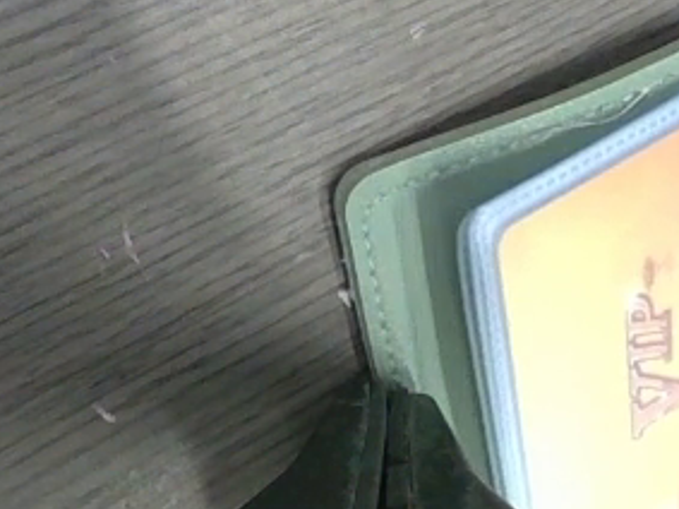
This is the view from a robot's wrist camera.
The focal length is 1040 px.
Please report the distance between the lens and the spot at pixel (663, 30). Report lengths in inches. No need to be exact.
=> It's 6 in away.
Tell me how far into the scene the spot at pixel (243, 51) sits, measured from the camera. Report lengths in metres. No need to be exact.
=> Maybe 0.12 m.
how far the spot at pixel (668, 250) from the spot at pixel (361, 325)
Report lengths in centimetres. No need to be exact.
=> Roughly 5 cm in a straight line.
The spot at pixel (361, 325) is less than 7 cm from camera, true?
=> No.
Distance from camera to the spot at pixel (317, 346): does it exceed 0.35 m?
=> No.
